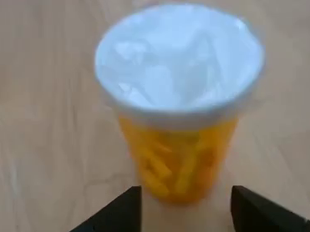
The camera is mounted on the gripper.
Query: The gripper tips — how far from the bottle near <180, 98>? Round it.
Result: 5 cm
